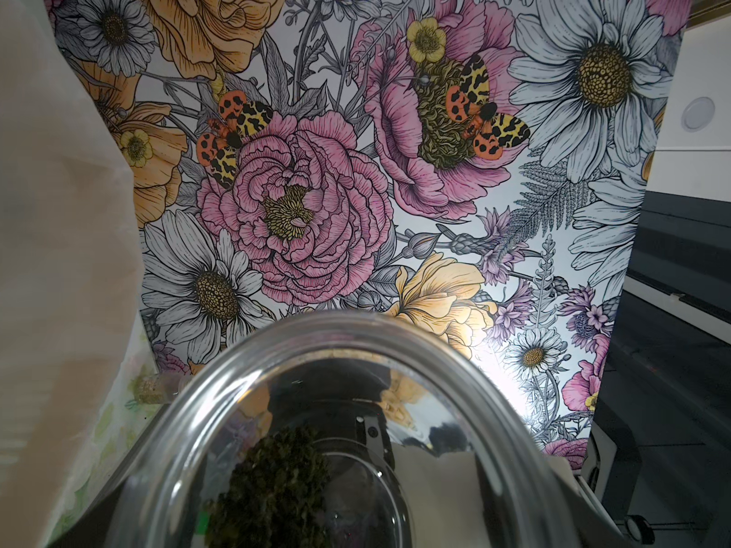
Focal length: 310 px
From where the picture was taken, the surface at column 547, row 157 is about fifty-five centimetres away.
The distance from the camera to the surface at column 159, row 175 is fifty-three centimetres.
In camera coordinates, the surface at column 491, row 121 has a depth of fifty-two centimetres.
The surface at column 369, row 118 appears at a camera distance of fifty-two centimetres.
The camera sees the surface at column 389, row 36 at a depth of forty-eight centimetres.
